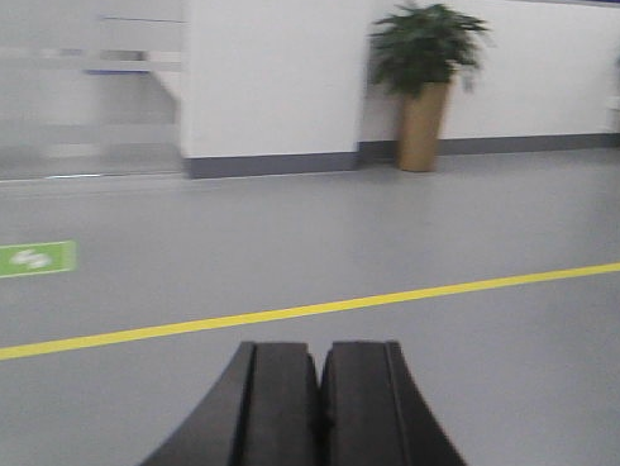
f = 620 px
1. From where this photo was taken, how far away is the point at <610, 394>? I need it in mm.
1715 mm.
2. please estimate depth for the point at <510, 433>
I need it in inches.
60 in.
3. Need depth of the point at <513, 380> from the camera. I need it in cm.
174 cm.
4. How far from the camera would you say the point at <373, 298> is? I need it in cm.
212 cm.
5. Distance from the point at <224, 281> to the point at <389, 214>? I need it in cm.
101 cm.
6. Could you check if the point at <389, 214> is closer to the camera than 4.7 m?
Yes.
